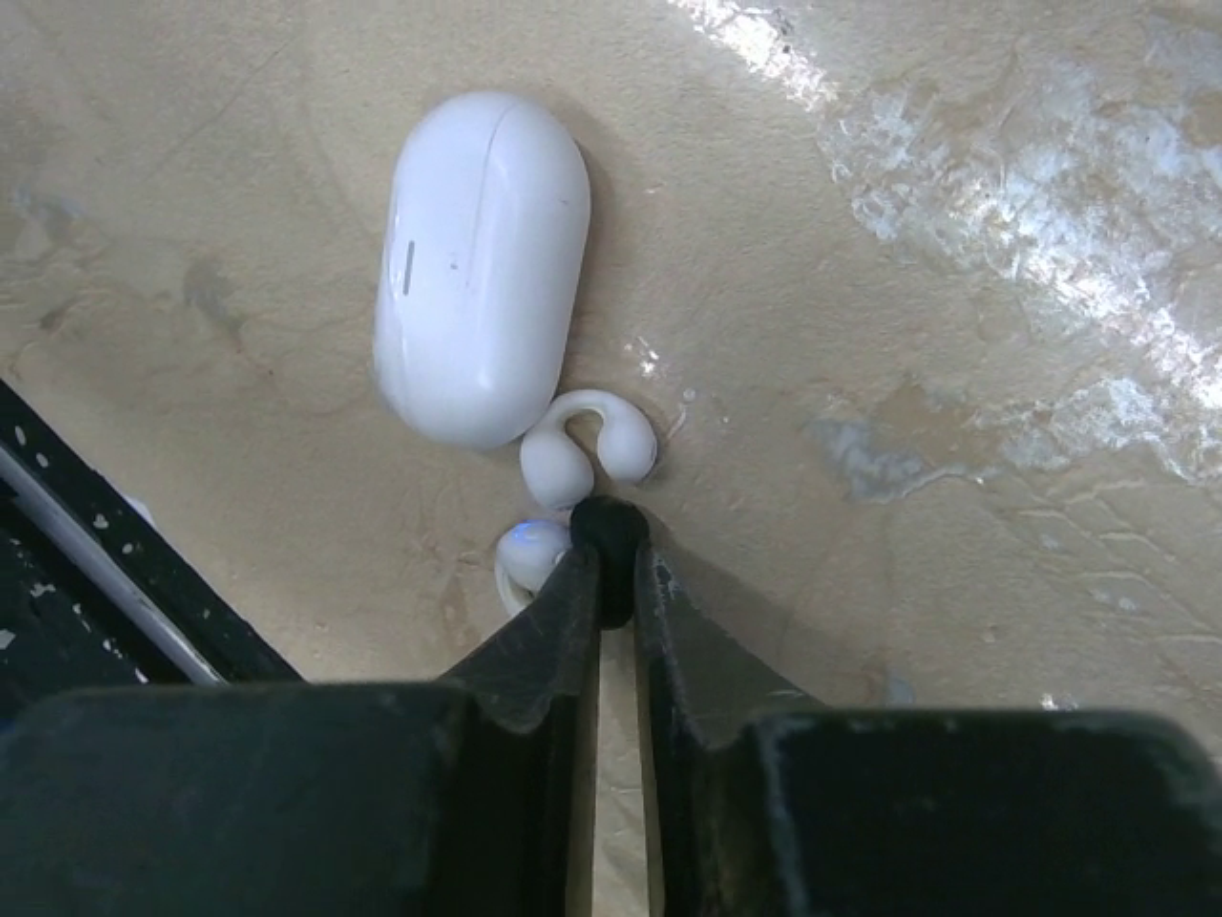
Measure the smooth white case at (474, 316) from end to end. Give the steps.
True size ≈ 6.4 cm
Endpoints: (456, 443), (506, 93)
Size in pixels = √((506 - 456)² + (443 - 93)²) = 354 px
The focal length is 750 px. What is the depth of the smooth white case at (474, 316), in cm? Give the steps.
Depth = focal length · true size / size in pixels = 750 · 6.4 / 354 = 13.6 cm
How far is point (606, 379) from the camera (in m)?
0.155
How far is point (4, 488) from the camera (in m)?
0.239
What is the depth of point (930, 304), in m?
0.131
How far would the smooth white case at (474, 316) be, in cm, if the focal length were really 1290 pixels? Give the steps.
Depth = focal length · true size / size in pixels = 1290 · 6.4 / 354 = 23.3 cm
